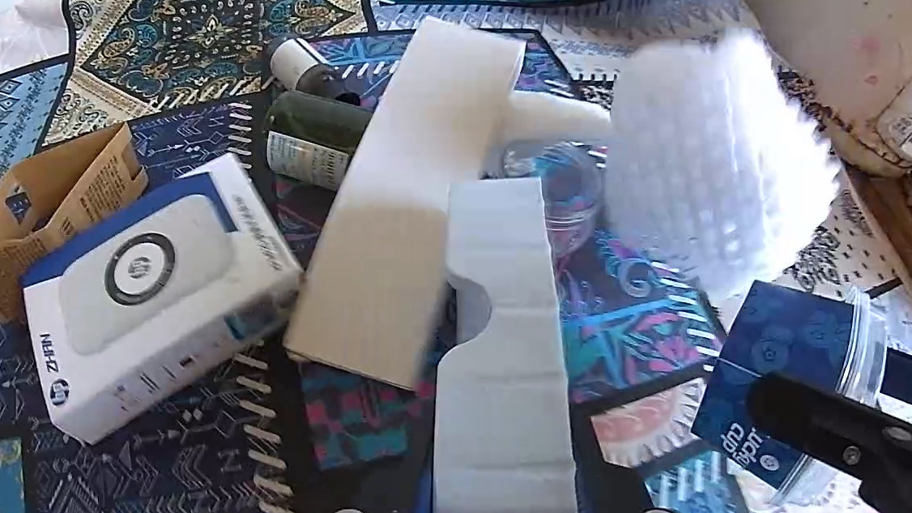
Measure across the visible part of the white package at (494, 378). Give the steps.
True size ≈ 2.9 cm
Opposite edges: (437, 379), (566, 377)
Apparent size = sqrt((566 - 437)^2 + (379 - 377)^2) = 129 px
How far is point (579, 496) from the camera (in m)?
0.092
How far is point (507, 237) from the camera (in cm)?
13.7
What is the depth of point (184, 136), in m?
0.223
